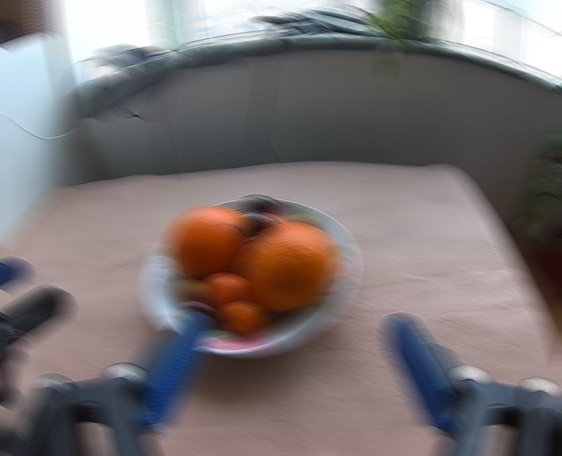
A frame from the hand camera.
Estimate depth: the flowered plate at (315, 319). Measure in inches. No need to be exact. approximately 7 inches
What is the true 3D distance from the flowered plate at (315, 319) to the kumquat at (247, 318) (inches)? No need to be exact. approximately 2 inches
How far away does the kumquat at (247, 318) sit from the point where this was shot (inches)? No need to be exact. approximately 7 inches
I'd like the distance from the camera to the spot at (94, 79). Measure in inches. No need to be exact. approximately 21 inches
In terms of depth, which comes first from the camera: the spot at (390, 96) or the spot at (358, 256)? the spot at (358, 256)
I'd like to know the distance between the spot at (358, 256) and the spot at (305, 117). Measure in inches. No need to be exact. approximately 13 inches
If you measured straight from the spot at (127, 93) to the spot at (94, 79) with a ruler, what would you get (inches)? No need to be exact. approximately 8 inches
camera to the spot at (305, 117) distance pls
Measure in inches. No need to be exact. approximately 20 inches
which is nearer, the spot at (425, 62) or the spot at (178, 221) the spot at (178, 221)
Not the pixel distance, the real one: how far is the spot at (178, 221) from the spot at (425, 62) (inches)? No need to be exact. approximately 20 inches
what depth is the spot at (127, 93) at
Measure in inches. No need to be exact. approximately 19 inches
